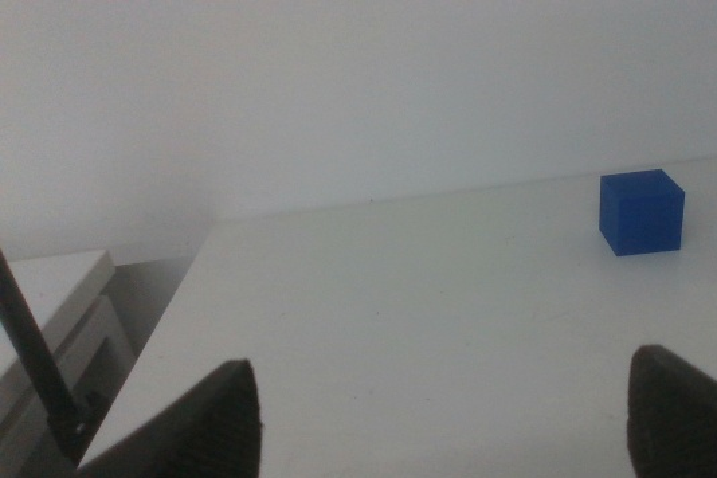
Q1. Would cropping away the left half of this picture keep the part of the pale cabinet at pixel (x=54, y=322) in view?
A1. No.

Q2. To tow the blue cube at pixel (x=641, y=212) further from the centre of the photo, which side of it should the rope be tied to, right or left?
A2. Right.

